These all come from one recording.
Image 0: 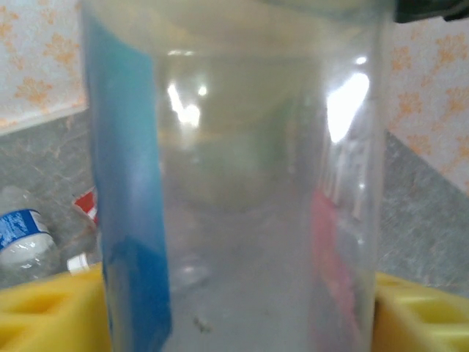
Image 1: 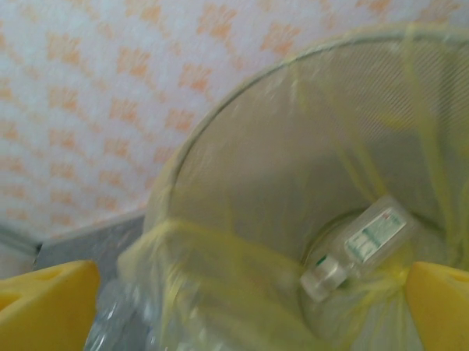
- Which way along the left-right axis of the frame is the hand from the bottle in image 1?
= left
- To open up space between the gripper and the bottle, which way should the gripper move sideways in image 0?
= right
